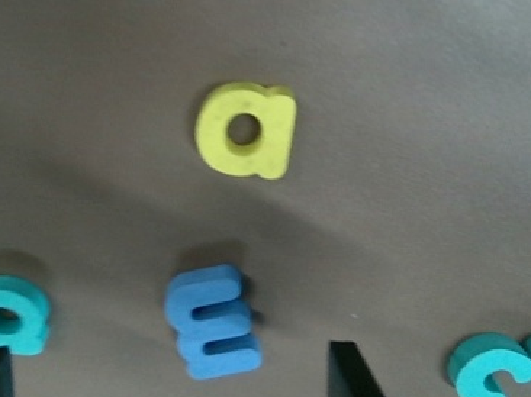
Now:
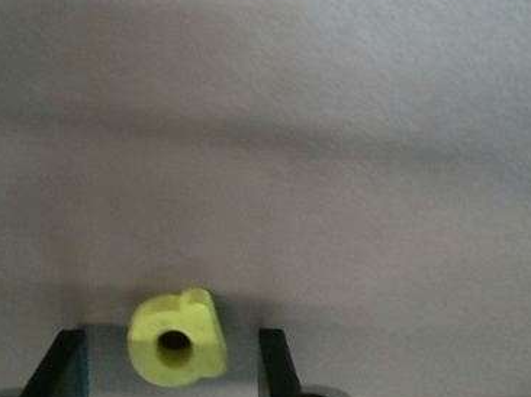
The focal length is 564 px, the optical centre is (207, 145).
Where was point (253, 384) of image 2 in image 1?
[290, 209]
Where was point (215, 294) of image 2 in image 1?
[296, 103]
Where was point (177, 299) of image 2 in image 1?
[261, 91]
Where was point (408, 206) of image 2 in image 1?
[514, 84]
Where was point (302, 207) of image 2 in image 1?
[417, 45]
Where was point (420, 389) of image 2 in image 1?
[438, 272]
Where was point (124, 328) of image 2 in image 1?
[194, 104]
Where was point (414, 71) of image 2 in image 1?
out of view
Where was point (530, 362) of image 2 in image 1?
out of view
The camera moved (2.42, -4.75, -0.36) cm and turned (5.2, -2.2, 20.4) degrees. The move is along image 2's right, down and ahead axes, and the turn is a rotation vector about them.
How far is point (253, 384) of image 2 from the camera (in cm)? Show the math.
Match in image 1: (290, 209)
Lens distortion: small
With the camera's turn undone = (290, 209) rotated by (-5.2, 2.2, -20.4) degrees = (340, 223)
Parallax in y = 223 - 384 = -161 px
Pixels from centre = 223 - 145 = 78 px
Depth = (focal length * move down - pixels from centre * move ahead) / parallax = (564 * (-4.75) - 78 * (-0.36)) / (-161) = (-2679 - (-28.08)) / (-161) = -2650.92 / (-161) = 16.5 cm
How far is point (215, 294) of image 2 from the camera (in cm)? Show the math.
Match in image 1: (296, 103)
Lens distortion: small
With the camera's turn undone = (296, 103) rotated by (-5.2, 2.2, -20.4) degrees = (306, 121)
Parallax in y = 121 - 294 = -173 px
Pixels from centre = 121 - 145 = -24 px
Depth = (focal length * move down - pixels from centre * move ahead) / parallax = (564 * (-4.75) - (-24) * (-0.36)) / (-173) = (-2679 - 8.64) / (-173) = -2687.64 / (-173) = 15.5 cm
